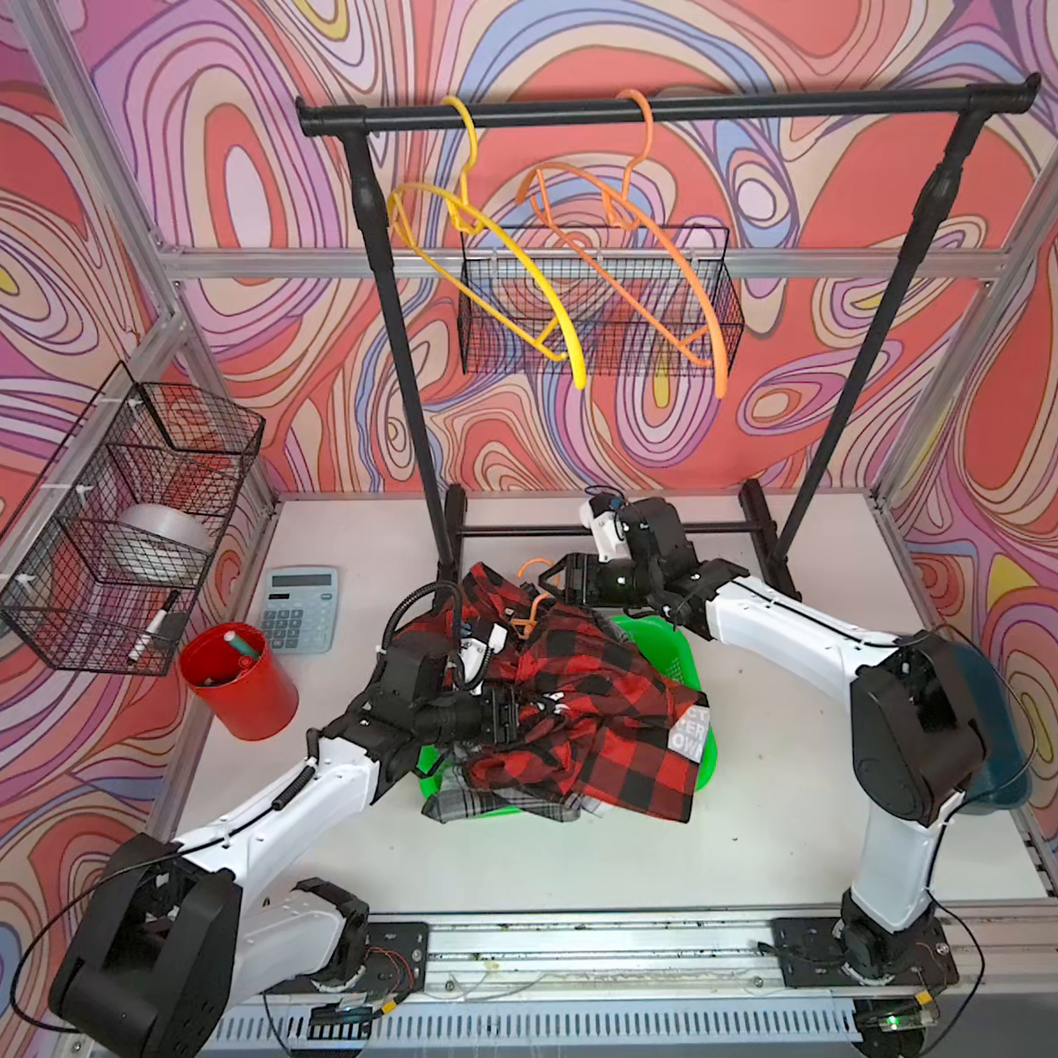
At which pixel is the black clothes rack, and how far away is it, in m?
(963, 107), 0.584 m
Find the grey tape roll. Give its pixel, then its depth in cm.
(169, 544), 71.4 cm
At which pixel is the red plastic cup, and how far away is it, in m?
(229, 665), 0.846 m
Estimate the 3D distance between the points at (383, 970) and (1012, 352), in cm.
118.2
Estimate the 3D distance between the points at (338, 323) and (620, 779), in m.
0.78
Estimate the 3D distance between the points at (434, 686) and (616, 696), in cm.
22.7
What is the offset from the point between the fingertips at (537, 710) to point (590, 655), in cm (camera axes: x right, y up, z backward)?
6.8, 6.9, -0.5
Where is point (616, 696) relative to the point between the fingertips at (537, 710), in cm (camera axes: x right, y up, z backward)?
9.6, 2.7, 4.0
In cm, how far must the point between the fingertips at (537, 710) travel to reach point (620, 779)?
13.7
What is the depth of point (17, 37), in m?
0.69
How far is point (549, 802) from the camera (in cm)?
73.6
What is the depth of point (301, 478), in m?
1.24
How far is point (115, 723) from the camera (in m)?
0.83
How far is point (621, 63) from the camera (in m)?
0.76
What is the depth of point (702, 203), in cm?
87.6
